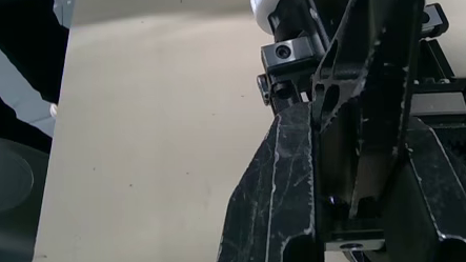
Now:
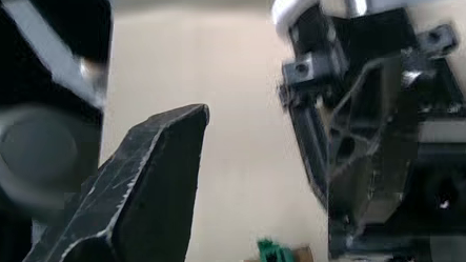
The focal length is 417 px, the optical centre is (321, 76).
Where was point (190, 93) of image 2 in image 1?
[157, 105]
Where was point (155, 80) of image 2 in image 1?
[121, 94]
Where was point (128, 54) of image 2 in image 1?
[92, 68]
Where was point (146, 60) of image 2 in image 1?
[112, 74]
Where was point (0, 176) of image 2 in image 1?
out of view
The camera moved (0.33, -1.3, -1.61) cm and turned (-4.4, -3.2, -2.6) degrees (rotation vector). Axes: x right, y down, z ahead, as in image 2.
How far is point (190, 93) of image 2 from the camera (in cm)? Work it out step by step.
Match in image 1: (157, 105)
Lens distortion: small
Without the rotation = (157, 105) rotated by (4.4, 3.2, 2.6) degrees = (183, 66)
Shift in y = 66 - 93 = -27 px
Pixels from centre = 66 - 76 = -10 px
Depth = (focal length × move down - pixels from centre × move ahead) / shift = (417 × (-1.3) - (-10) × (-1.61)) / (-27) = (-542.1 - 16.1) / (-27) = -558.2 / (-27) = 20.7 cm
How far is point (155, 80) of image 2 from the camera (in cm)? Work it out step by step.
Match in image 1: (121, 94)
Lens distortion: small
Without the rotation = (121, 94) rotated by (4.4, 3.2, 2.6) degrees = (149, 54)
Shift in y = 54 - 80 = -26 px
Pixels from centre = 54 - 76 = -22 px
Depth = (focal length × move down - pixels from centre × move ahead) / shift = (417 × (-1.3) - (-22) × (-1.61)) / (-26) = (-542.1 - 35.42) / (-26) = -577.52 / (-26) = 22.2 cm
